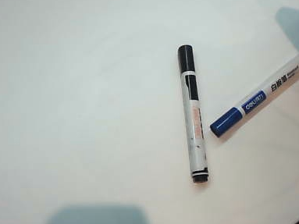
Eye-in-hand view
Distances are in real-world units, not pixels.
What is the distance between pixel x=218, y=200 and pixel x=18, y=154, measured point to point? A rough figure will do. 198 millimetres
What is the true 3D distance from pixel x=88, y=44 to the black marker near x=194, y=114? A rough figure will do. 142 millimetres
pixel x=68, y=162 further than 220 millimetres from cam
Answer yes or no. yes
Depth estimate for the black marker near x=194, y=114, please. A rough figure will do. 350 millimetres
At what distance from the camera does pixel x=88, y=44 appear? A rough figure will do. 393 millimetres
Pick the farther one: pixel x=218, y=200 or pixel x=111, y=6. pixel x=111, y=6
